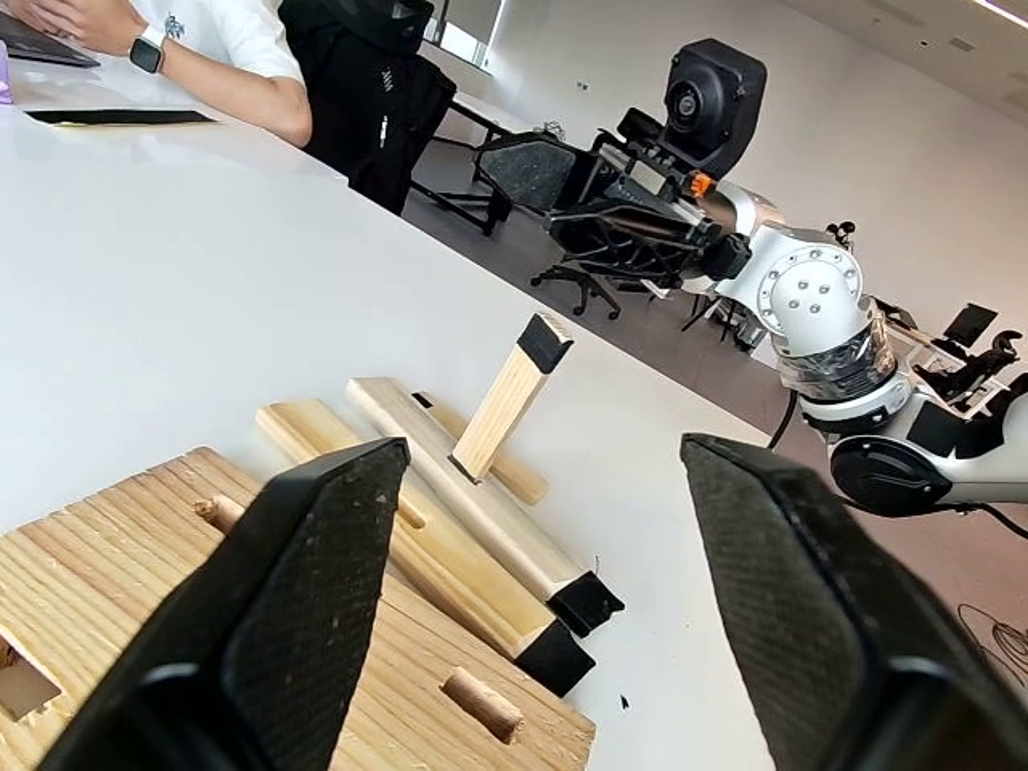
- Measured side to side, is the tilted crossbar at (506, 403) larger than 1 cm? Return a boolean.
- true
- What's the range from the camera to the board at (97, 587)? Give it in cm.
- roughly 18.1 cm
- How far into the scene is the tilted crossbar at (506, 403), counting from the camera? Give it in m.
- roughly 0.290 m
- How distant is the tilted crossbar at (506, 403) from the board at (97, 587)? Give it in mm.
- roughly 197 mm
